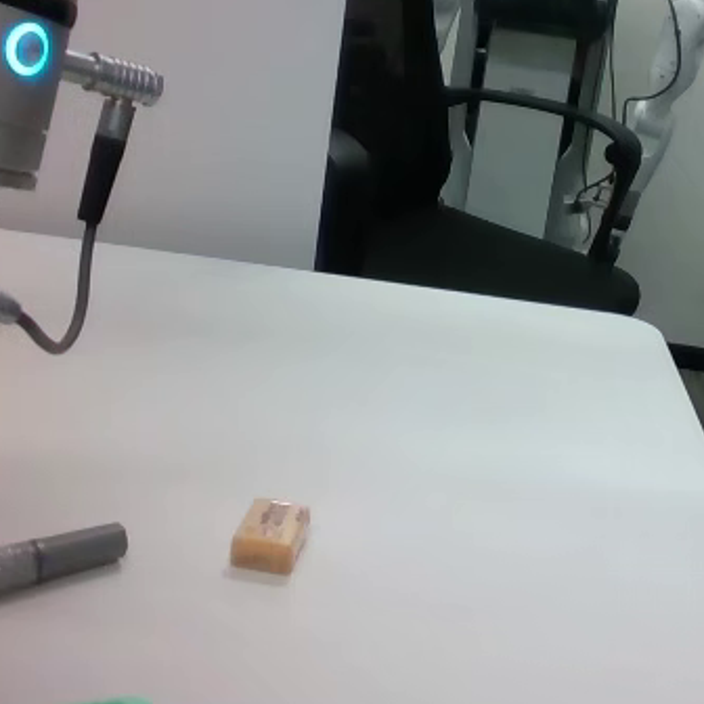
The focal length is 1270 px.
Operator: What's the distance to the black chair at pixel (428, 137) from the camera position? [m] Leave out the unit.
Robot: 2.070
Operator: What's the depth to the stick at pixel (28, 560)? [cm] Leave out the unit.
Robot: 42.5
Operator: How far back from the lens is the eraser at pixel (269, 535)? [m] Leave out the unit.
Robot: 0.459
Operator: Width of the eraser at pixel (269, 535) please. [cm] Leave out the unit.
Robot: 2.4
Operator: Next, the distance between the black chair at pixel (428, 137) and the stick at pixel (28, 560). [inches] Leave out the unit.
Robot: 65.6
